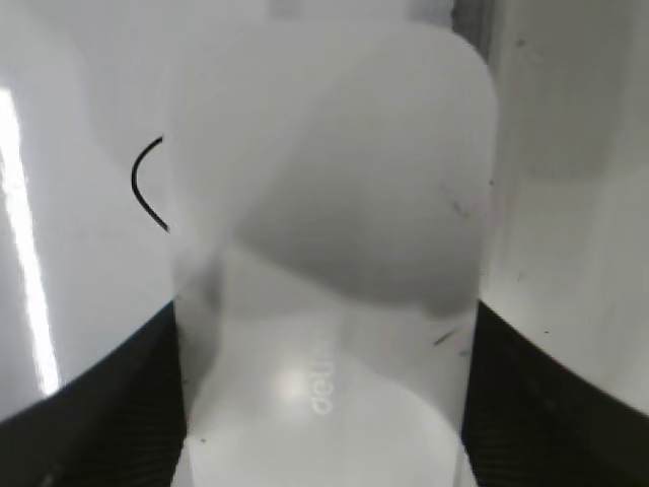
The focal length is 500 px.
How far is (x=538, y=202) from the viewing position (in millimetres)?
209

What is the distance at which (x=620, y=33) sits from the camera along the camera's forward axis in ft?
0.610

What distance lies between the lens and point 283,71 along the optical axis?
0.284ft

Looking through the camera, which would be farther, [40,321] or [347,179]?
[40,321]

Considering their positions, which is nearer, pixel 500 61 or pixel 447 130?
pixel 447 130

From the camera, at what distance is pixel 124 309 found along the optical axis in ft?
0.743

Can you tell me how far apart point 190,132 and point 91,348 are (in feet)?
0.601

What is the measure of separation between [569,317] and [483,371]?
0.498 ft

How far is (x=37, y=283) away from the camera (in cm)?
22.3

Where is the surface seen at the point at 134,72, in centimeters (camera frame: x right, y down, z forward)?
(-7.3, -5.8, 19.1)

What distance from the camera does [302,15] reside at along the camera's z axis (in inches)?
7.14

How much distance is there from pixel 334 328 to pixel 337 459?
0.104ft

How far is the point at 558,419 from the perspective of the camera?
0.070m

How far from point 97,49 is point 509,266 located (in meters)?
0.188

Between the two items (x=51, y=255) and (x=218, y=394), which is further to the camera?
(x=51, y=255)

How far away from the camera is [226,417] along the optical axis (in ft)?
0.350

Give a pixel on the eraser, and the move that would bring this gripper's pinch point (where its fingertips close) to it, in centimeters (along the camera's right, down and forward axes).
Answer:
[335,204], offset (0.3, -2.9, -2.9)

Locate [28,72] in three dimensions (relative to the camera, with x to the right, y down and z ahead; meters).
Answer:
(-0.114, -0.058, 0.192)
